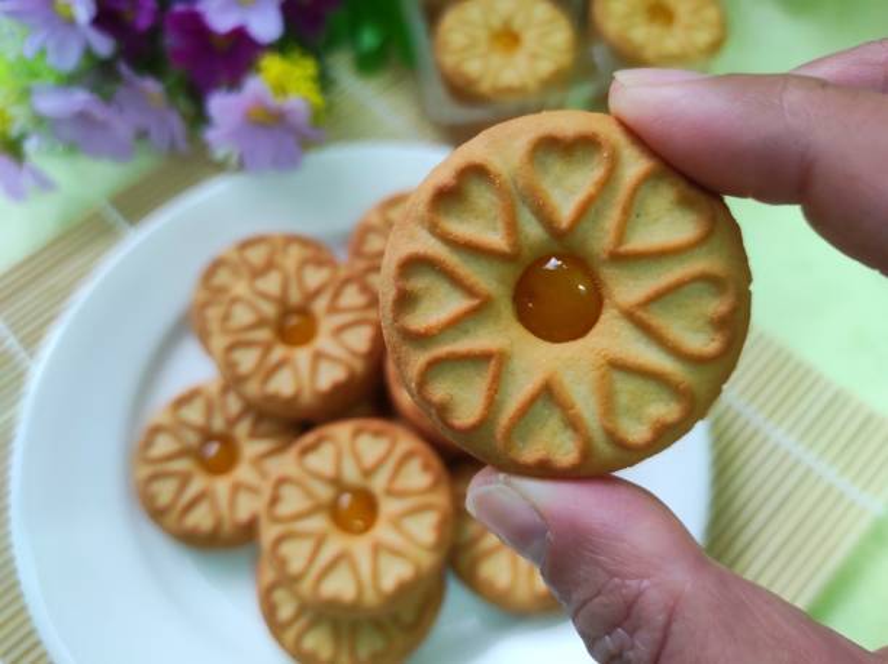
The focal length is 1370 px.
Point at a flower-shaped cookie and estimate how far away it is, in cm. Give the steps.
Pixel: (563, 297)
Endpoints: (395, 228), (732, 367)
Apparent span = sqrt((732 - 395)^2 + (367 - 228)^2) = 365 px
Physical span: about 5.0 cm
Distance from the camera = focal length * physical span / apparent span = 1370 * 5.0 / 365 = 18.8 cm
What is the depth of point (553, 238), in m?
0.188
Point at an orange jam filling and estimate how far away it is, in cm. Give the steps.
Pixel: (557, 297)
Endpoints: (543, 257), (572, 339)
Apparent span = sqrt((572 - 543)^2 + (339 - 257)^2) = 87 px
Physical span: about 1.2 cm
Distance from the camera = focal length * physical span / apparent span = 1370 * 1.2 / 87 = 18.9 cm
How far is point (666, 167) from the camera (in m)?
0.190
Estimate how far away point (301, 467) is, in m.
0.258
